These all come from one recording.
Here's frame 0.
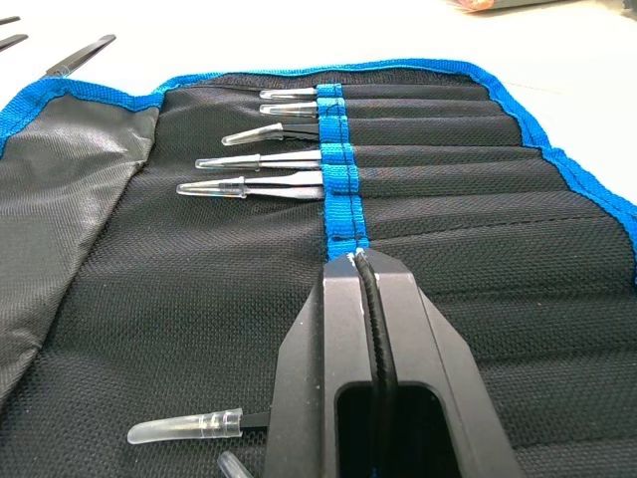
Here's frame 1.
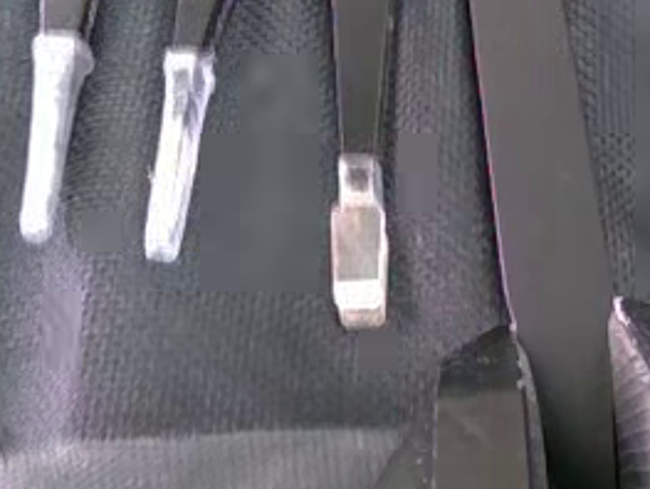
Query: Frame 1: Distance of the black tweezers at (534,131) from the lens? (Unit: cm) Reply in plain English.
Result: By my estimate, the black tweezers at (534,131) are 11.1 centimetres from the camera.
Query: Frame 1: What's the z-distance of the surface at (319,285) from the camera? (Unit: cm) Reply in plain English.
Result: The surface at (319,285) is at a depth of 11.0 centimetres.
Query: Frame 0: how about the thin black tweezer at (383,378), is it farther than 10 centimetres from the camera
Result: Nope
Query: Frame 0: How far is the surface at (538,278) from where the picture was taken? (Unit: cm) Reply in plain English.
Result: The image puts the surface at (538,278) at a depth of 11.0 centimetres.
